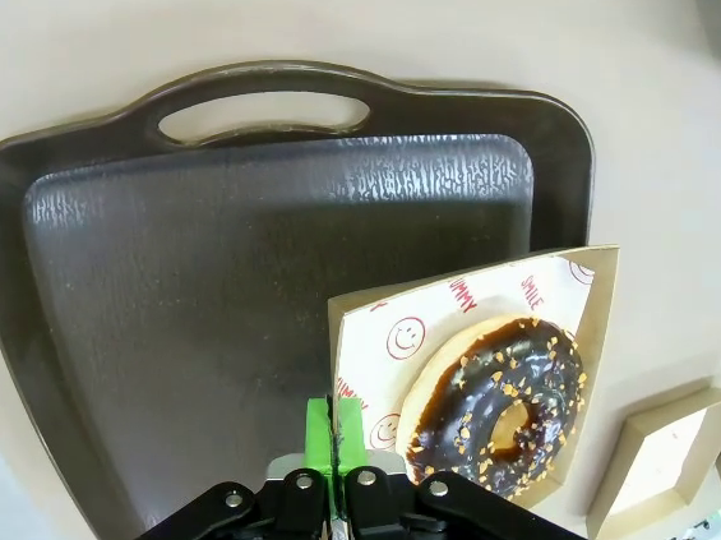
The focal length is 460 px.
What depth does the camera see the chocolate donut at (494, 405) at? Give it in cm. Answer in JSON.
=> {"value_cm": 15.8}
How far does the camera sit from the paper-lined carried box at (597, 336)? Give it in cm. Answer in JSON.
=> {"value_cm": 19.8}
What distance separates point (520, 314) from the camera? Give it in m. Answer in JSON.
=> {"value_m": 0.172}
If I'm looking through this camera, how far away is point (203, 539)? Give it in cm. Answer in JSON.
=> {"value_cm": 7.9}
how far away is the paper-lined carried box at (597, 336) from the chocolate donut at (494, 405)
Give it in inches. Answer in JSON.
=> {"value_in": 3.1}
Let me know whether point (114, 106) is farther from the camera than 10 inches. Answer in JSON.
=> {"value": false}
